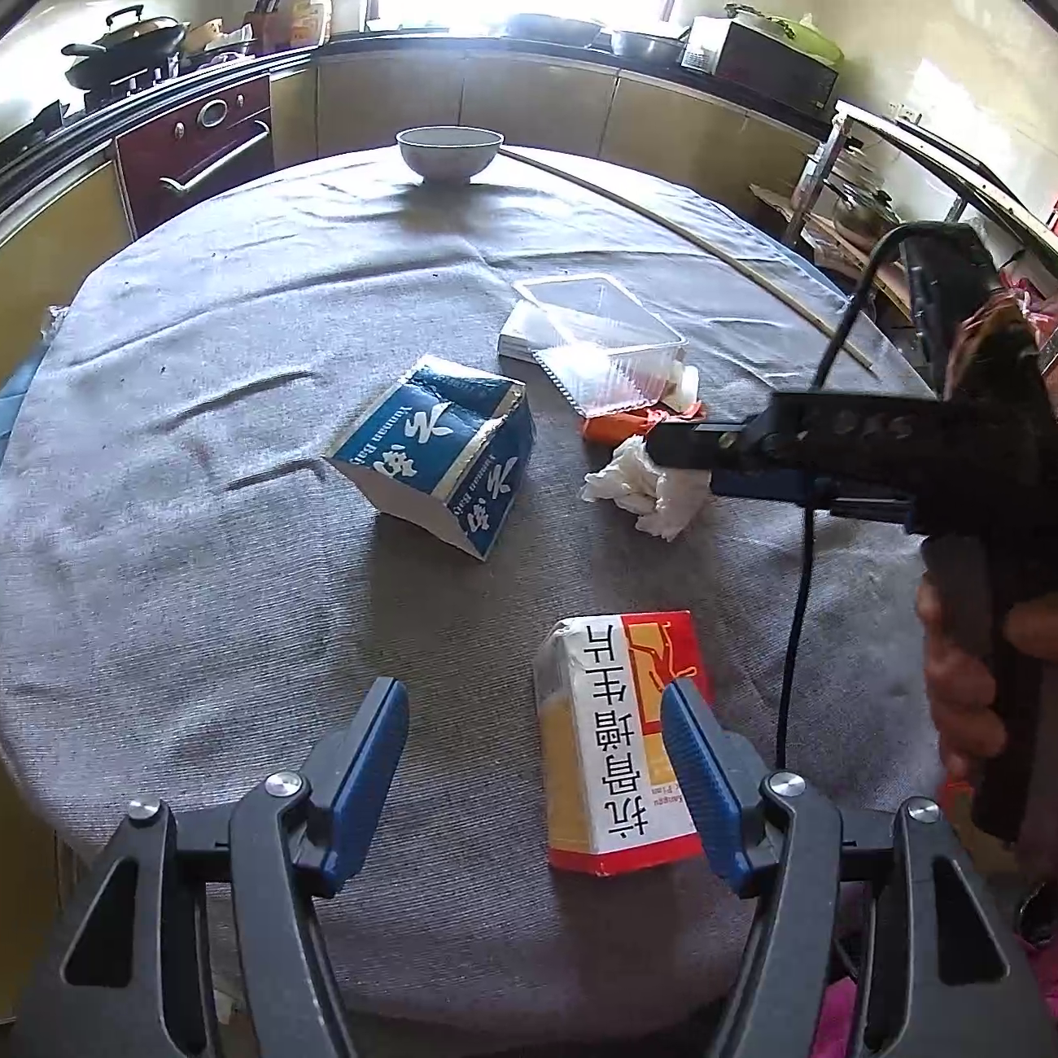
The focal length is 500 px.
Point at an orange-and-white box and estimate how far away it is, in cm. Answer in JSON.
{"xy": [617, 757], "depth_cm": 14.0}
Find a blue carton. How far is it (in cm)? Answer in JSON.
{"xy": [439, 455], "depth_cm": 19.2}
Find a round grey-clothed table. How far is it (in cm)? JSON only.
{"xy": [205, 505], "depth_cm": 20.7}
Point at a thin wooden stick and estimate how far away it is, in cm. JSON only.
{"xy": [694, 237], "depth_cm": 43.6}
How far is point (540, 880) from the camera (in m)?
0.156
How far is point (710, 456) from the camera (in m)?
0.170
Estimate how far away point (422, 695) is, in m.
0.184
